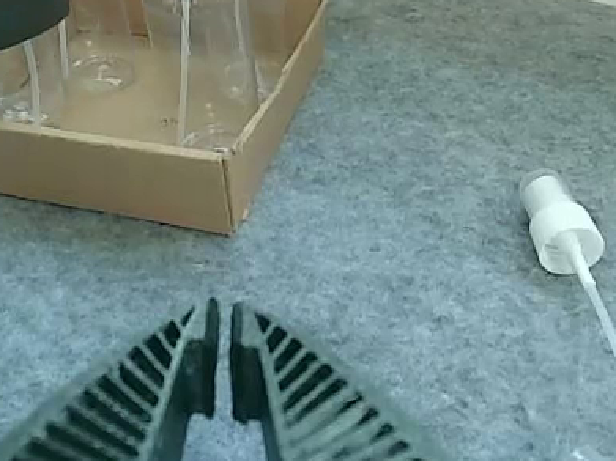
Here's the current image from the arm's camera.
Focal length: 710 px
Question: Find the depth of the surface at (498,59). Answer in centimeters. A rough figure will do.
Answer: 38 centimetres

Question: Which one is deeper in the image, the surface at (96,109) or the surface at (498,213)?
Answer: the surface at (96,109)

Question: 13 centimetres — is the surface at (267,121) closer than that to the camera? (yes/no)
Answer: no

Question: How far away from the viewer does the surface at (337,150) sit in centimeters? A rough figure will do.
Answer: 33 centimetres

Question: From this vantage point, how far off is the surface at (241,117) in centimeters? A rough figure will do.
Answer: 32 centimetres

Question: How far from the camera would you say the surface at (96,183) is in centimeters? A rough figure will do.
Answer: 29 centimetres

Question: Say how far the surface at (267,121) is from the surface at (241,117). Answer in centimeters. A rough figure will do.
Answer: 3 centimetres

